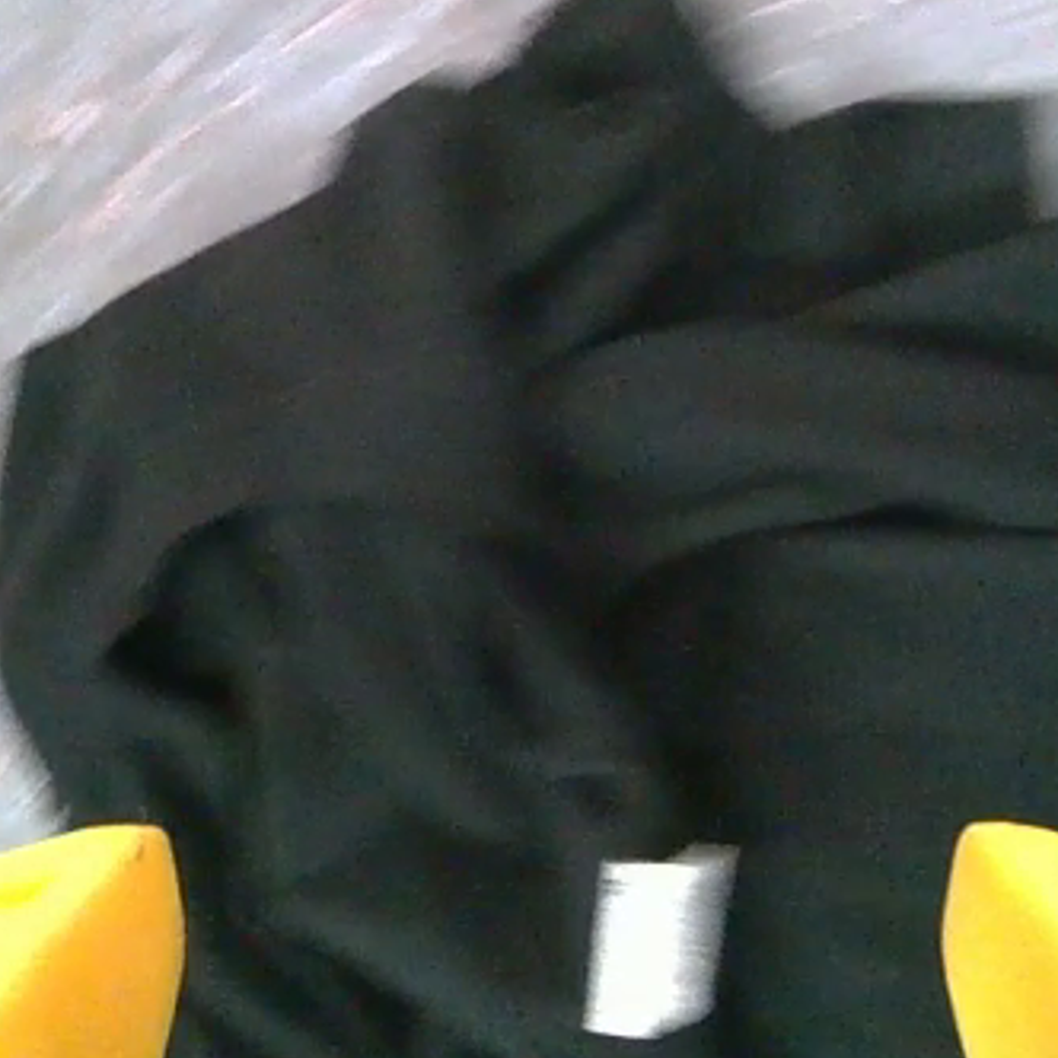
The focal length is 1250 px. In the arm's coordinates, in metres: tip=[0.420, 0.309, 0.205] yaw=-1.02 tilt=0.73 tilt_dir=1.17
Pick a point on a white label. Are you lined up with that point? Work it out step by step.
White label: at (661, 909)
Where the gripper would land if lowered vertically: (944, 694)
Gap right in the picture ~ -0.048 m
Gap up in the picture ~ -0.038 m
Picture right, in the arm's axes = (cos(yaw), sin(yaw)) = (cos(-1.02), sin(-1.02)) = (0.523, -0.852)
Picture up, in the arm's axes = (-sin(yaw), cos(yaw)) = (0.852, 0.523)
Move = gap right * picture right + gap up * picture up = -0.048 * (0.523, -0.852) + (-0.038) * (0.852, 0.523) = (-0.057, 0.021) m
Target = tip + move = (0.420, 0.309) + (-0.057, 0.021) = (0.363, 0.330) m
Length of the move = sqrt((-0.057)**2 + 0.021**2) = 0.061 m
Lined up (within 0.02 m)? 0.061 >= 0.02, so no
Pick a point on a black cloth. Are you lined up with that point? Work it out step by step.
Black cloth: at (648, 473)
Where the gripper would land if lowered vertically: (944, 694)
Gap right in the picture ~ -0.053 m
Gap up in the picture ~ 0.042 m
Picture right, in the arm's axes = (cos(yaw), sin(yaw)) = (cos(-1.02), sin(-1.02)) = (0.523, -0.852)
Picture up, in the arm's axes = (-sin(yaw), cos(yaw)) = (0.852, 0.523)
Move = gap right * picture right + gap up * picture up = -0.053 * (0.523, -0.852) + 0.042 * (0.852, 0.523) = (0.008, 0.067) m
Target = tip + move = (0.420, 0.309) + (0.008, 0.067) = (0.428, 0.376) m
Length of the move = sqrt(0.008**2 + 0.067**2) = 0.067 m
Lined up (within 0.02 m)? 0.067 >= 0.02, so no
